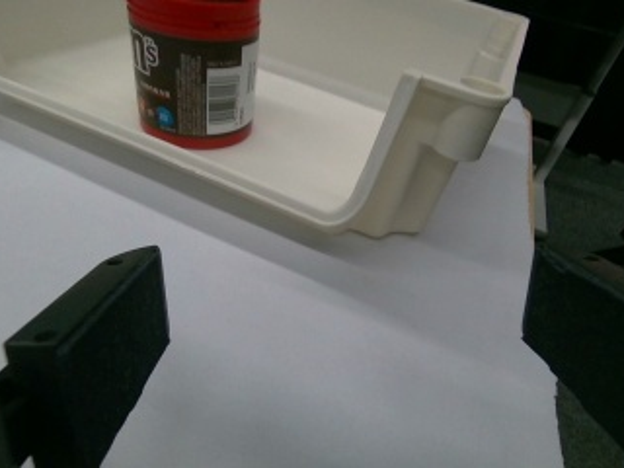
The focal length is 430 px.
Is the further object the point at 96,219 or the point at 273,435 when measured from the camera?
the point at 96,219

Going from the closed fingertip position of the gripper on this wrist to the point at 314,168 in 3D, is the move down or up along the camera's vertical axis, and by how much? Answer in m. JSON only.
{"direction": "up", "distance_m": 0.043}

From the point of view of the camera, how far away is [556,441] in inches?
5.39

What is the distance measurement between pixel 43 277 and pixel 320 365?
0.105 m

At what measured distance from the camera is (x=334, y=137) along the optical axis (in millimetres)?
271

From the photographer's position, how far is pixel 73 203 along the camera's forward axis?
0.606 feet

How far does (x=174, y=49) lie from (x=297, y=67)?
16.8 centimetres

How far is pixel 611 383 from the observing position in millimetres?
72

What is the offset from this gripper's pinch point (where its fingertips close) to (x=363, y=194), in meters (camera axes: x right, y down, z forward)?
(0.011, -0.021, 0.045)

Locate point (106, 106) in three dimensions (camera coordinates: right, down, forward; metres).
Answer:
(-0.124, -0.077, 0.253)

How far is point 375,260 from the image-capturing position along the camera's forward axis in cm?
19.0

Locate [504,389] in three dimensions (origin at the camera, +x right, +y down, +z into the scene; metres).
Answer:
(0.068, 0.055, 0.149)

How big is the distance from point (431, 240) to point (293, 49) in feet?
0.711

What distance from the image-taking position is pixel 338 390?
0.451 ft

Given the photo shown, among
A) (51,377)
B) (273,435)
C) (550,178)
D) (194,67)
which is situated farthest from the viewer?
(550,178)

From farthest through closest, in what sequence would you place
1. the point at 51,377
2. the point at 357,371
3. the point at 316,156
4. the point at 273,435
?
the point at 316,156
the point at 357,371
the point at 273,435
the point at 51,377

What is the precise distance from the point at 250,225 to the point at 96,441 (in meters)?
0.133

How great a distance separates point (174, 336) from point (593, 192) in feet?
6.743

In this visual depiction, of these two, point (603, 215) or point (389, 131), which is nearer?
point (389, 131)

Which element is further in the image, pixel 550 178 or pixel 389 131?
pixel 550 178

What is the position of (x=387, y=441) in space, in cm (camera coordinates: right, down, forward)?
(2.3, 6.3, 12.8)

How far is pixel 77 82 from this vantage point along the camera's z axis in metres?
0.270

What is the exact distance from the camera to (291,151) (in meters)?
0.249

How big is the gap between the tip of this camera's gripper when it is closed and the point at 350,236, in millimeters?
87

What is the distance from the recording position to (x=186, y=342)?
0.142 meters

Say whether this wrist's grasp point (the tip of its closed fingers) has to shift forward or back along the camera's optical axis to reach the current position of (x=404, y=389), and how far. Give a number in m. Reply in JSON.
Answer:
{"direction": "forward", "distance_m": 0.030}

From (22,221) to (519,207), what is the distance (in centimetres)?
25.1
